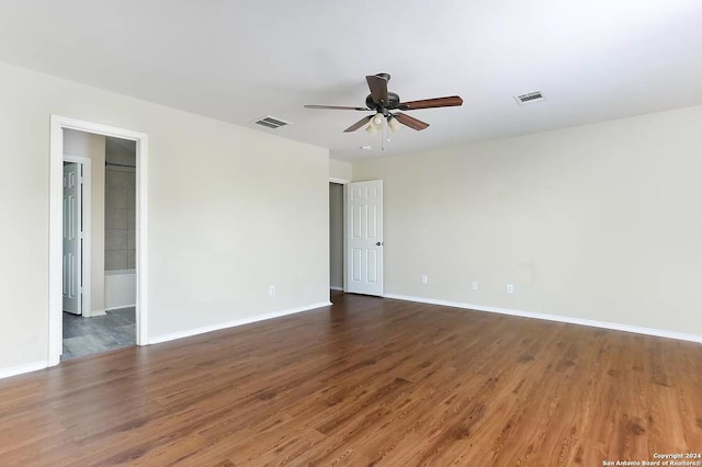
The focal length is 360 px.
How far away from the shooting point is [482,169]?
213 inches

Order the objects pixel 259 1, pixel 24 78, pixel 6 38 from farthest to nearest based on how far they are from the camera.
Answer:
pixel 24 78 → pixel 6 38 → pixel 259 1

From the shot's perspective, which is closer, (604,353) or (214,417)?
(214,417)

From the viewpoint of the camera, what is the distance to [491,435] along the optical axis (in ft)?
6.87

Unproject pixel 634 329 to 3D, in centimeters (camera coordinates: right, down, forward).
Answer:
(332, 112, 422)

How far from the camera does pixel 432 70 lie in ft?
9.75

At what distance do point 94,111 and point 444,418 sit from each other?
3989mm

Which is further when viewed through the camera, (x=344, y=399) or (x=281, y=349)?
(x=281, y=349)

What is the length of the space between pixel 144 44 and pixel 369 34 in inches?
63.6

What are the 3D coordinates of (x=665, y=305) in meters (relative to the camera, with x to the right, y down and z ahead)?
(3.53, 0.81, 4.05)

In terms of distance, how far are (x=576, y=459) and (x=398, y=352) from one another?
1804 millimetres

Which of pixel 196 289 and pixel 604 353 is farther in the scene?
pixel 196 289

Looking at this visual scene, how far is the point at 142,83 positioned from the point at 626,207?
5375mm

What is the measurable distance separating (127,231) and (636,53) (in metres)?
6.82

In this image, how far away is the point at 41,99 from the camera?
10.2 feet

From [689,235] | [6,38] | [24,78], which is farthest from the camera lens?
[689,235]

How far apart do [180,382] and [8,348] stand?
1469mm

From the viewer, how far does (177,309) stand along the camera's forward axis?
4.03 meters

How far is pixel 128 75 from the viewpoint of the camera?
3.12 meters

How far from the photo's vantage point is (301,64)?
2.87 m

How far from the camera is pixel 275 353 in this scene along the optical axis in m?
3.52

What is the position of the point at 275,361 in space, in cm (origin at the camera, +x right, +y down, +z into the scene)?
(-69, 118, 332)

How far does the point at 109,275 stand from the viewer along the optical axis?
550 centimetres
